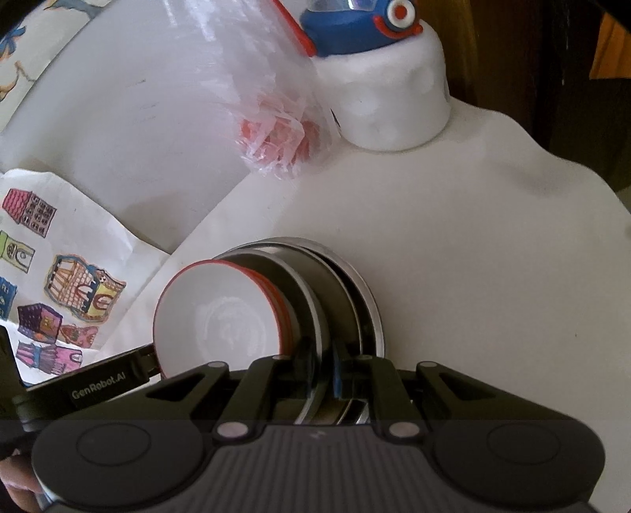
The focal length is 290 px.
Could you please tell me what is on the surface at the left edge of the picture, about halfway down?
It is a white sheet with colourful pictures of castle-like buildings on it.

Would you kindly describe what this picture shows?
A black gripper is positioned at a nested stack of round white and metal dishes on a pale surface, with a see-through plastic bag, a white rounded object and some illustrated sheets nearby.

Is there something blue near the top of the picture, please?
Yes, there is.

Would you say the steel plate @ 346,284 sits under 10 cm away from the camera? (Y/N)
N

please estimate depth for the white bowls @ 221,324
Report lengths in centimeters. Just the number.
14.4

